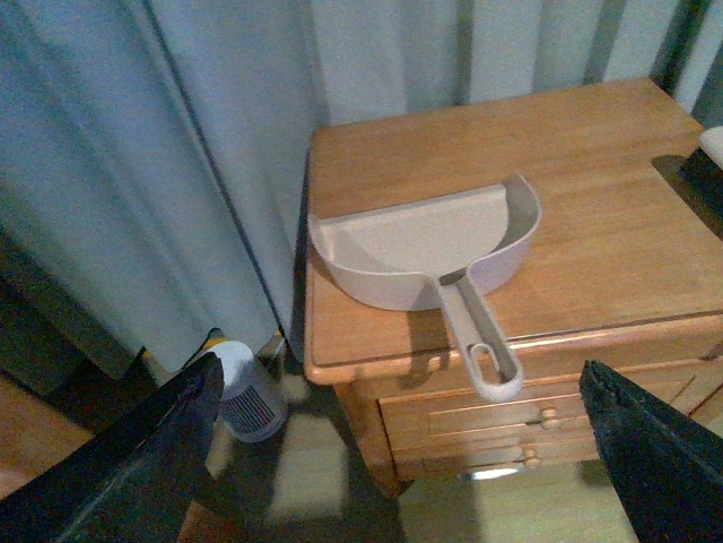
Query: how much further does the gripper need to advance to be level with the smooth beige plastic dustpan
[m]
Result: I'd say 0.325 m.
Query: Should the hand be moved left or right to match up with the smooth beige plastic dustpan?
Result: My answer: right.
